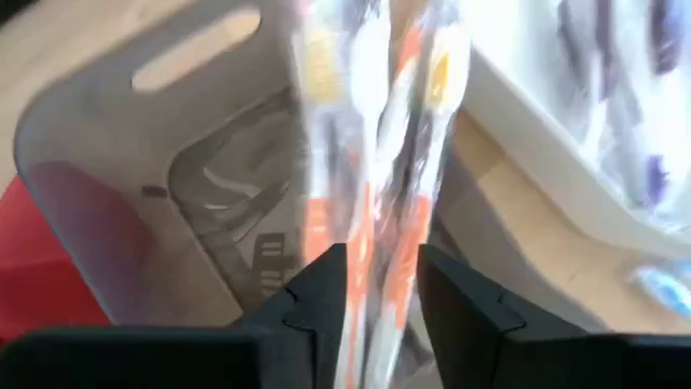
**Question:** the depth at the orange-and-white wrapped toothbrush near (373, 141)?
[A] 4.8 inches
[B] 3.3 inches
[C] 2.2 inches
**Answer:** A

**Question:** I'd like the distance from the camera to pixel (466, 357).
[A] 1.5 inches
[B] 2.8 inches
[C] 0.5 inches
[D] 0.8 inches
**Answer:** B

**Question:** What distance separates pixel (608, 242) from the camera?
[A] 1.7 inches
[B] 7.5 inches
[C] 0.8 inches
[D] 3.6 inches
**Answer:** B

**Question:** what is distance of the grey bin near (162, 173) to the camera
[A] 7.5 inches
[B] 5.1 inches
**Answer:** A

**Question:** From where the camera is, is pixel (396, 136) the more distant one compared to pixel (664, 54)?
[A] Yes
[B] No
**Answer:** B

